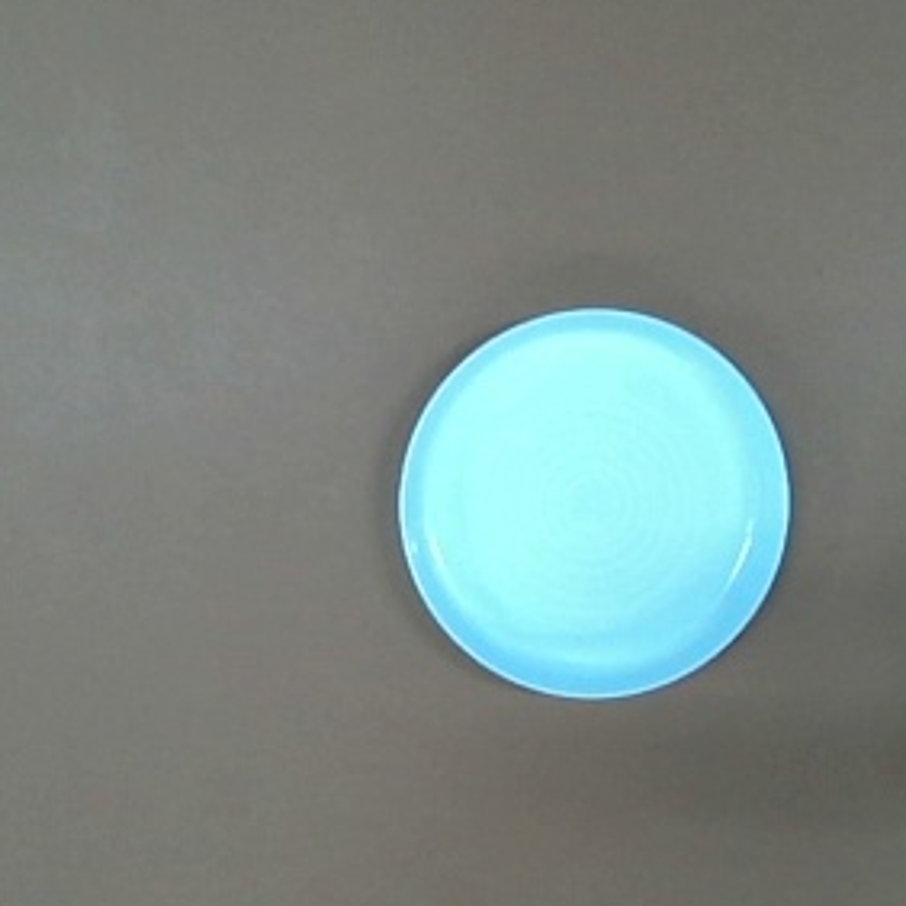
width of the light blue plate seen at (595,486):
18.6 centimeters
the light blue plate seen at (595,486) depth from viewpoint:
60.6 centimeters
